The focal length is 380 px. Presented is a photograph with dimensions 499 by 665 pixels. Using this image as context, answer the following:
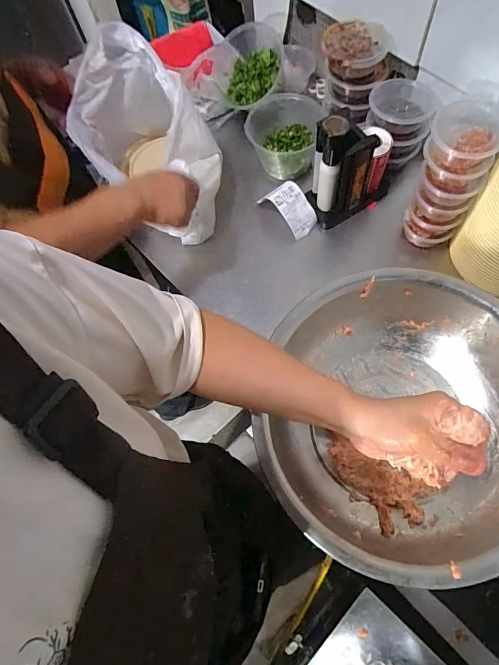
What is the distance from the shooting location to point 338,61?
0.644 metres

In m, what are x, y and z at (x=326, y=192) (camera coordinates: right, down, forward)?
(0.132, -0.230, 0.651)

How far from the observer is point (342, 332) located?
1.865 ft

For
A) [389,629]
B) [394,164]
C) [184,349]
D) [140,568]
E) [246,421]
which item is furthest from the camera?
[246,421]

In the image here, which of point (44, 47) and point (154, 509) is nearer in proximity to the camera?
point (154, 509)

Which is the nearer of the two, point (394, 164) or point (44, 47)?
point (44, 47)

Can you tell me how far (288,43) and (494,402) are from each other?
78.8 centimetres

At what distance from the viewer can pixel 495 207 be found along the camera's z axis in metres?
0.525

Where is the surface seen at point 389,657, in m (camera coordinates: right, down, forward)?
(0.198, 0.458, 0.492)

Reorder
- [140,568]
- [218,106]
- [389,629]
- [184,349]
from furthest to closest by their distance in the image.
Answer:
[218,106] > [389,629] > [184,349] > [140,568]

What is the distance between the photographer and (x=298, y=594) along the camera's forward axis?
1042 mm

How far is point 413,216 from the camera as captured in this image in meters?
0.617

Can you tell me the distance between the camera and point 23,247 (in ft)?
0.779

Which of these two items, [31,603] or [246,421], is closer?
[31,603]

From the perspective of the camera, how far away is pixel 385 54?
2.080 ft

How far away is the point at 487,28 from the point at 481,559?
676 mm

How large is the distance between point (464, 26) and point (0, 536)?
0.776 m

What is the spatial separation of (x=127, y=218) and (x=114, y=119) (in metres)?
0.283

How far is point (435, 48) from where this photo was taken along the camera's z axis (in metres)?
0.610

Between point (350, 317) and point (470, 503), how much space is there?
0.290 meters

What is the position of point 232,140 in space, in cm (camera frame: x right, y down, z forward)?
(-2.9, -39.2, 83.7)

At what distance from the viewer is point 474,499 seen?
458 mm

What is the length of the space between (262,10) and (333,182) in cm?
45.4
